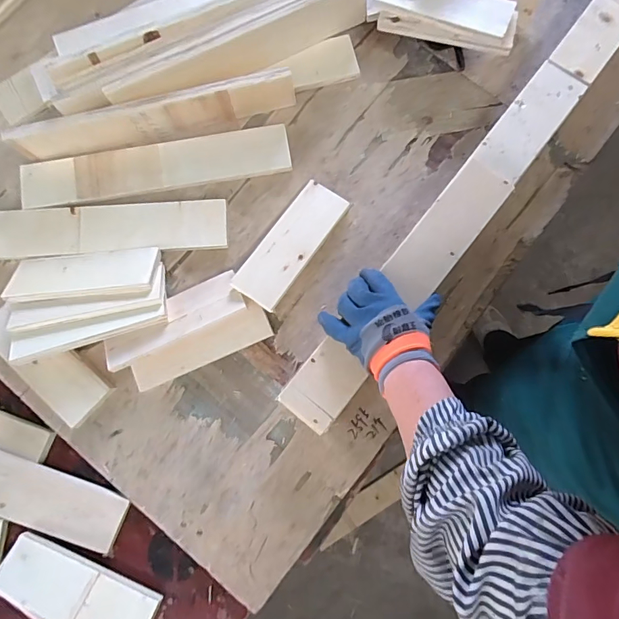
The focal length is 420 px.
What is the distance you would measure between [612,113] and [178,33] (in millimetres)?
655

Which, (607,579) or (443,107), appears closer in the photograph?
(607,579)

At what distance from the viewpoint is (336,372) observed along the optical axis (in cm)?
51.4

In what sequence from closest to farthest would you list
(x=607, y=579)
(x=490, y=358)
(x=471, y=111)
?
(x=607, y=579)
(x=471, y=111)
(x=490, y=358)

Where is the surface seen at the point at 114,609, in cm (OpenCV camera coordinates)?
(-23.4, 36.3, 53.4)

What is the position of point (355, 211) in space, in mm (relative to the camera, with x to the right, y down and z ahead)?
(71, -149, 623)

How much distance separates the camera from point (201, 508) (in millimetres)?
571

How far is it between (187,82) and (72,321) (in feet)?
1.216

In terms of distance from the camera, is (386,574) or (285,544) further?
(386,574)

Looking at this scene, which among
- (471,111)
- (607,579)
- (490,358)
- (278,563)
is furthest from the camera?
(490,358)

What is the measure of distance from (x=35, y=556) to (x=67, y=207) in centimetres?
46.6

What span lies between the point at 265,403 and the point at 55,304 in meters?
0.311

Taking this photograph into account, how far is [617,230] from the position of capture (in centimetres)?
122.0

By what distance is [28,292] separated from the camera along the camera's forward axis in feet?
1.946

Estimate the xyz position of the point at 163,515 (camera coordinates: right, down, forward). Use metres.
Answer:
(-0.191, 0.272, 0.574)

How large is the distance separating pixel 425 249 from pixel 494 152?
0.178 meters

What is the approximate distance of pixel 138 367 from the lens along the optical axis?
585mm

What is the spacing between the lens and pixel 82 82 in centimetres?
58.8

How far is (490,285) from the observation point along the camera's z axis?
1.947 ft

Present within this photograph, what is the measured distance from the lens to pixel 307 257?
0.587 m

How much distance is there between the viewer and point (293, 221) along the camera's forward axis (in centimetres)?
59.9

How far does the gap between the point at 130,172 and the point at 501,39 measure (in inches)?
22.47

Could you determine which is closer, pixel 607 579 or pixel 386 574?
pixel 607 579
